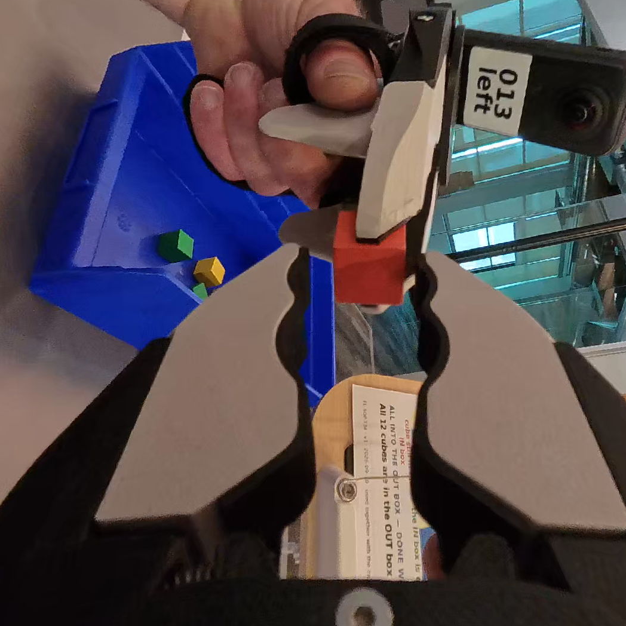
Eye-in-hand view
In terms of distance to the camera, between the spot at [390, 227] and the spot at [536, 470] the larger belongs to the spot at [390, 227].
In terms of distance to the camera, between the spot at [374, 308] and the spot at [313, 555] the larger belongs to the spot at [313, 555].
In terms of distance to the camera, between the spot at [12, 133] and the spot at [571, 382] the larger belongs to the spot at [12, 133].
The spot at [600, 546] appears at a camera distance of 0.059 m.
